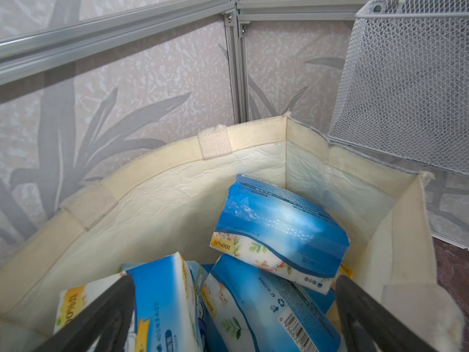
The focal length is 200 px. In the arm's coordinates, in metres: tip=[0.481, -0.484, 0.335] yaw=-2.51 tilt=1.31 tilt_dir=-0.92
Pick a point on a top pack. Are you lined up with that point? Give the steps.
Top pack: pixel (279, 226)
Spot straight below the gripper: (249, 345)
Gap right in the image ~ 0.037 m
Gap up in the image ~ 0.079 m
Image right, in the arm's axes = (cos(yaw), sin(yaw)) = (cos(-2.51), sin(-2.51)) = (-0.807, -0.590)
Image up, in the arm's axes = (-sin(yaw), cos(yaw)) = (0.590, -0.807)
Move = gap right * image right + gap up * image up = 0.037 * (-0.807, -0.590) + 0.079 * (0.590, -0.807) = (0.017, -0.086) m
Goal = tip + move = (0.481, -0.484) + (0.017, -0.086) = (0.498, -0.570) m
Length of the move = sqrt(0.017**2 + (-0.086)**2) = 0.088 m
Lined up (within 0.02 m)? 0.088 >= 0.02, so no
